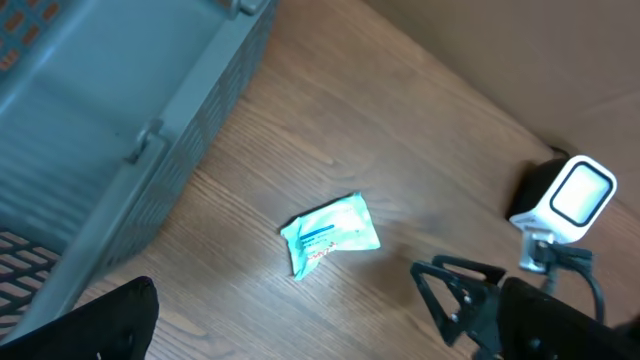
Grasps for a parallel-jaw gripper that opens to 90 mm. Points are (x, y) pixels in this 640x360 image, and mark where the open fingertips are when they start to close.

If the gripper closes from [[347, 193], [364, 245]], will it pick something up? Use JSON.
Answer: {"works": false, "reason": "finger_hits_object"}

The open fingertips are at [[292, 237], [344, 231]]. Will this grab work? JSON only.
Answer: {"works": false, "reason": "too_narrow"}

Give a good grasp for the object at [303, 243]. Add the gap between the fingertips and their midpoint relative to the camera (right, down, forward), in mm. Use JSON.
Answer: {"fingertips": [[314, 203], [336, 259]], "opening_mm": 83, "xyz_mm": [6, 70, 451]}

